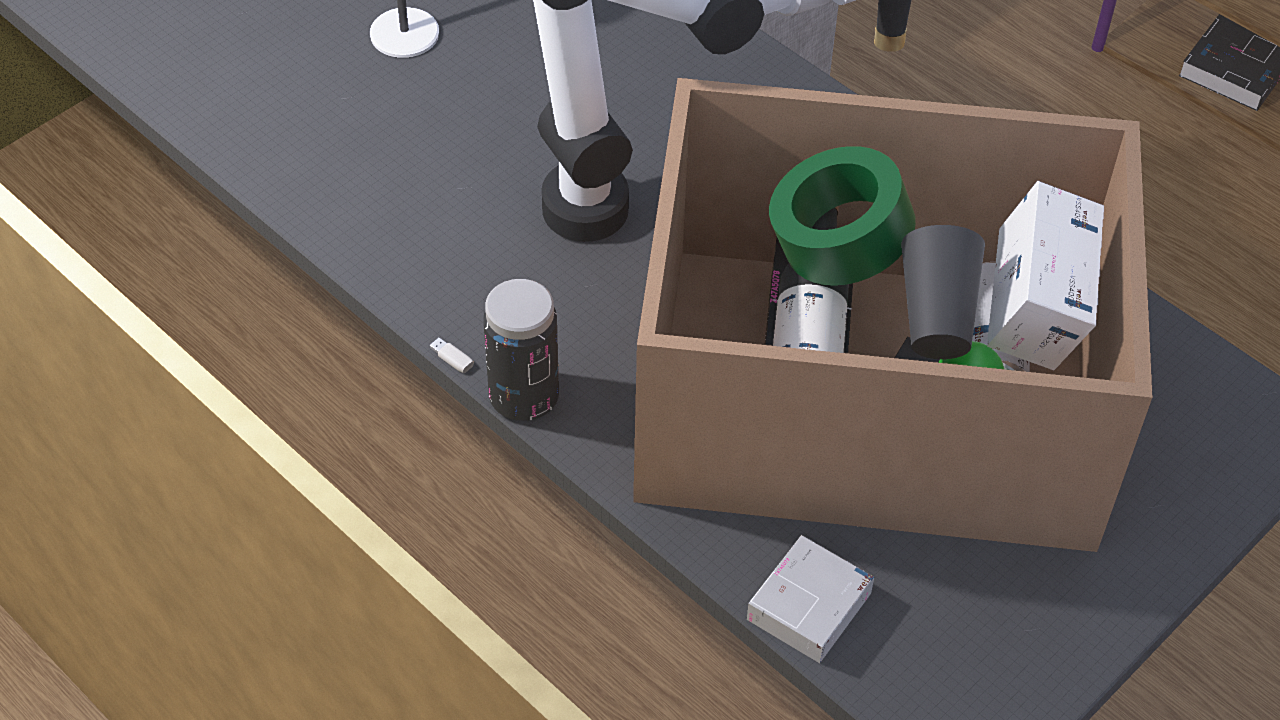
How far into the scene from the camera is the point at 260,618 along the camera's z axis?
169.8 cm

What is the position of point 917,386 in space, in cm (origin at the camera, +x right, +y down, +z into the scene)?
(21.7, 2.1, 158.3)

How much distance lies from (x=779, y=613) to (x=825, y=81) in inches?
25.77

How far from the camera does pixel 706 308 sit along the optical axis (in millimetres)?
1888

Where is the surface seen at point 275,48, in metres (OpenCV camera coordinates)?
(-0.378, -0.323, 2.098)

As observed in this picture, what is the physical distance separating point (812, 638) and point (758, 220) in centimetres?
42.8

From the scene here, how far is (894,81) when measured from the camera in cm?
325.8

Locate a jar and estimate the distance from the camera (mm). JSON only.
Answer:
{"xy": [521, 349], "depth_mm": 1721}

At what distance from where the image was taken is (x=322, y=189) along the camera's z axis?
1977mm

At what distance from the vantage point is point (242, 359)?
2889mm

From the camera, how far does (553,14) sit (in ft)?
5.635

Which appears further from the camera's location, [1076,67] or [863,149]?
[1076,67]

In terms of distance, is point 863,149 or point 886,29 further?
point 886,29

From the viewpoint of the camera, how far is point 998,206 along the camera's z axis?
5.997 feet

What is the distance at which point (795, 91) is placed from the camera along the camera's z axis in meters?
1.759

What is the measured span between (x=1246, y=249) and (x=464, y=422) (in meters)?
1.206

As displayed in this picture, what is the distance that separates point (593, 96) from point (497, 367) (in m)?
0.262

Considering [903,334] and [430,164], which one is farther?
[430,164]
